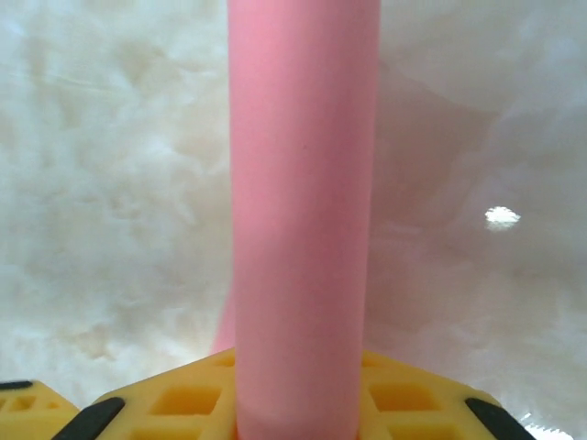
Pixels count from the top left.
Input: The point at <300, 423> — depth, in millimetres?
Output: 52
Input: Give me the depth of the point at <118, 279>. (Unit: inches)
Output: 9.2
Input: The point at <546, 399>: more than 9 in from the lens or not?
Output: No
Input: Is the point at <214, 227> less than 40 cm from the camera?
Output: Yes
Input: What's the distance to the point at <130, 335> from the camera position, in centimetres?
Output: 23.2
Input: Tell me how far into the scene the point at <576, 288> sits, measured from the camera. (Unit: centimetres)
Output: 10.5
